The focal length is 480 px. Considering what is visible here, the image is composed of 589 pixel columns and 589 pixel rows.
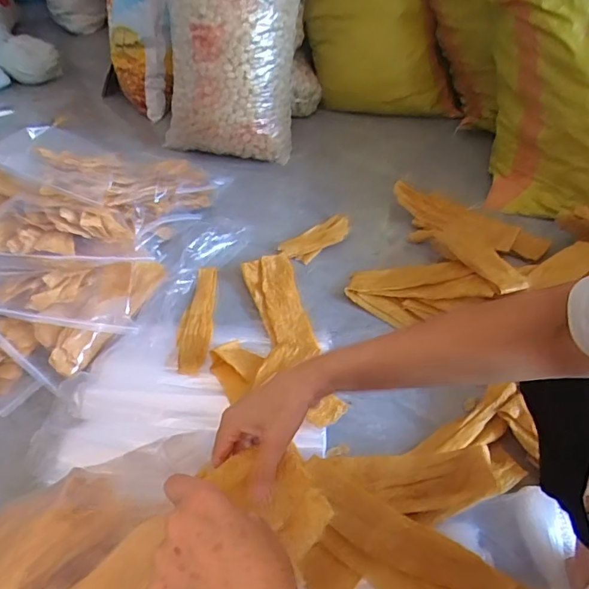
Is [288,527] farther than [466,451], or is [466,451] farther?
[466,451]

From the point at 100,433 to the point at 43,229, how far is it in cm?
42.4

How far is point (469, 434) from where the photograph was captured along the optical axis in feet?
2.612

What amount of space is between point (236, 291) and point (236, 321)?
0.108m

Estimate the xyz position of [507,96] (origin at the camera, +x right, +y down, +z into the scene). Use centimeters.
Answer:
(52.3, -48.6, 117.6)

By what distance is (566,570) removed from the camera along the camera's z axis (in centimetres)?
61.1

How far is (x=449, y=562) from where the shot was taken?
635mm

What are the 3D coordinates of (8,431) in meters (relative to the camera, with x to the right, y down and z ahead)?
(-0.541, 0.260, 0.904)

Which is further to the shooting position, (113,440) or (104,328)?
(104,328)

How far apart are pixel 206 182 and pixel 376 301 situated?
666mm

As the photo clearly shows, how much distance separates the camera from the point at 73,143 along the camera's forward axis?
3.575 ft

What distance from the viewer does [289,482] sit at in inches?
17.12

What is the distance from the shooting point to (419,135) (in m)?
1.507

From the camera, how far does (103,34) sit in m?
2.348

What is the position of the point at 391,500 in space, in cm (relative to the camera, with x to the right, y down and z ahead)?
(14.6, 31.0, 71.9)

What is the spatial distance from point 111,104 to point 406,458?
1945 millimetres

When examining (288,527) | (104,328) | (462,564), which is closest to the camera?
(288,527)

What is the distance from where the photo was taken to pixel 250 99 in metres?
1.359

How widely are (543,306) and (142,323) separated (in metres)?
0.777

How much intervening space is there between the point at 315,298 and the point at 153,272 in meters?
0.378

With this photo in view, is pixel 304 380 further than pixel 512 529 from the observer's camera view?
No

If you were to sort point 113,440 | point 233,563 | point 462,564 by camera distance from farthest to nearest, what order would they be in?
1. point 113,440
2. point 462,564
3. point 233,563

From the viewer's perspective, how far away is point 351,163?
55.98 inches
